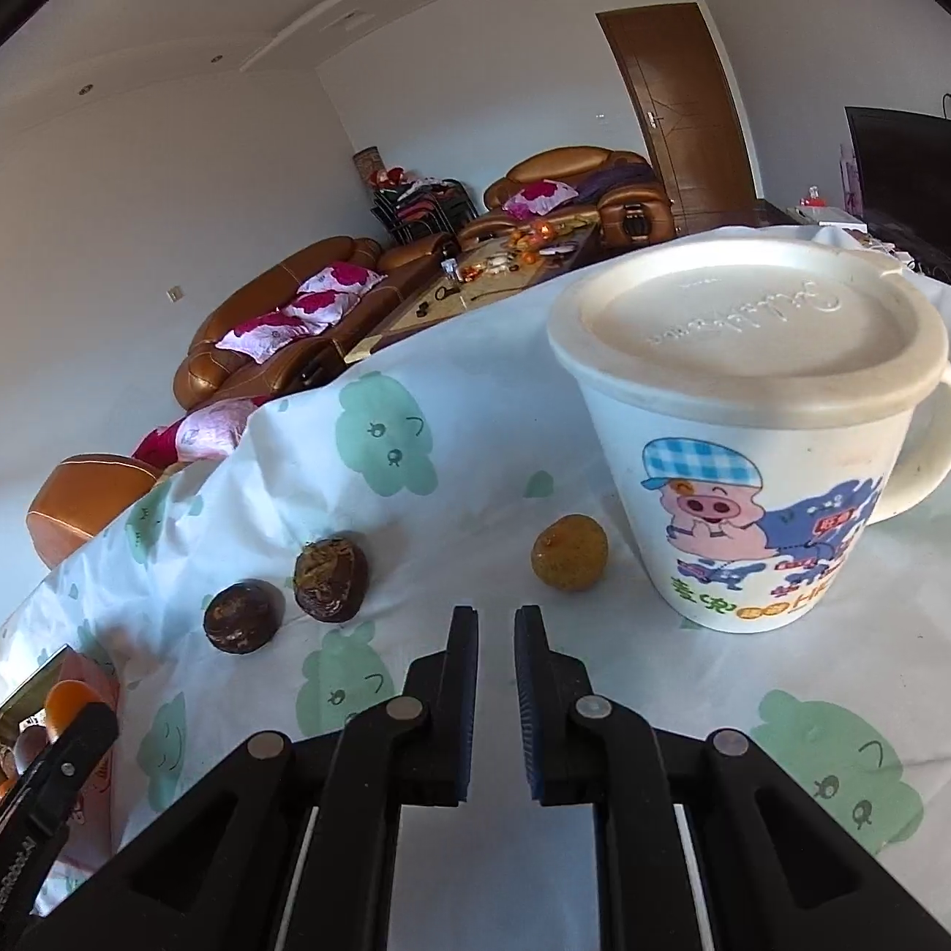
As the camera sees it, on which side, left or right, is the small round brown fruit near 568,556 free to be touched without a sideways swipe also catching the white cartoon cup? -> left
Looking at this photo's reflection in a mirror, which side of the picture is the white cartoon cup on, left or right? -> left
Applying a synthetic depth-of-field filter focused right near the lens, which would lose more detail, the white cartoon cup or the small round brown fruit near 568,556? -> the small round brown fruit
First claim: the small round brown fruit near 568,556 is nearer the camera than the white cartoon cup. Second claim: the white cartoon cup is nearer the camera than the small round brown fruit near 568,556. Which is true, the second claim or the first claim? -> the second claim
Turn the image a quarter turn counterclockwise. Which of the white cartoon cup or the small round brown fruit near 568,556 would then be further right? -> the small round brown fruit
